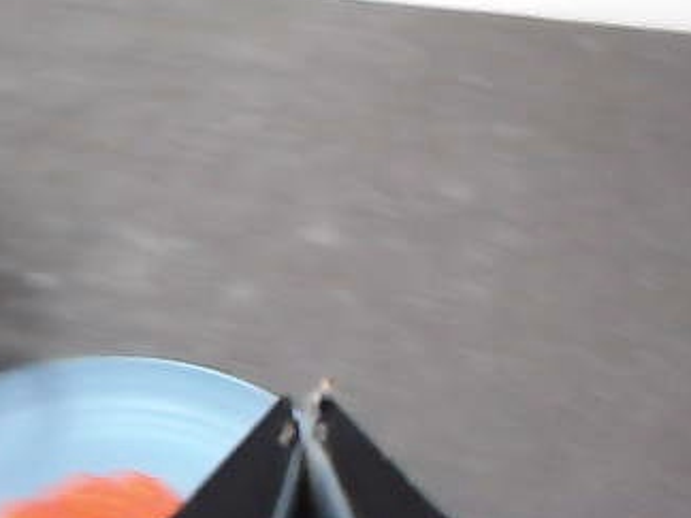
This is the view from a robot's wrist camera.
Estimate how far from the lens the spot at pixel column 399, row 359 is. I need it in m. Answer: 0.433 m
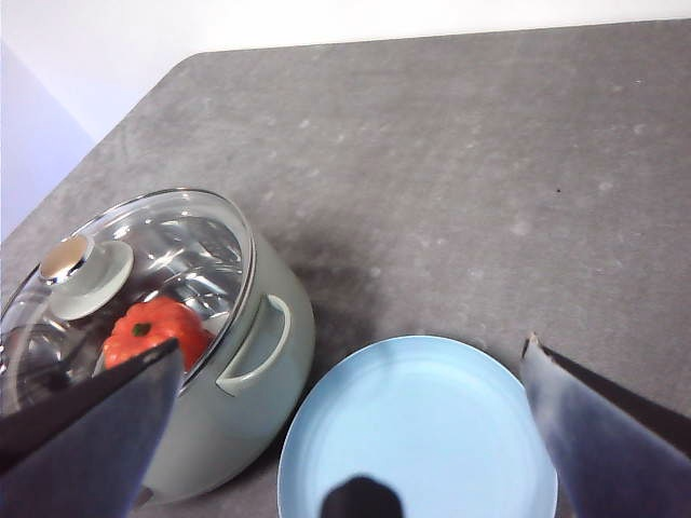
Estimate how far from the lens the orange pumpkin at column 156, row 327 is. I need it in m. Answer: 0.401 m
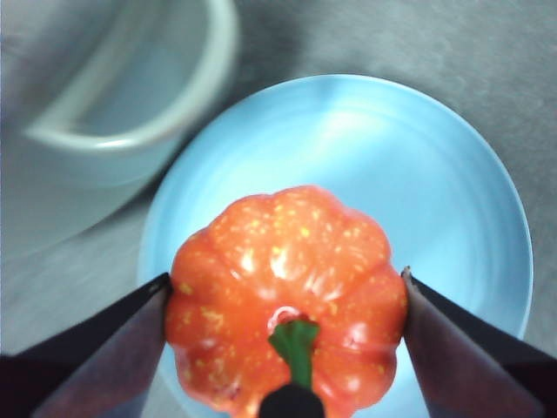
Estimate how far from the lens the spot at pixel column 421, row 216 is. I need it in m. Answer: 0.234 m
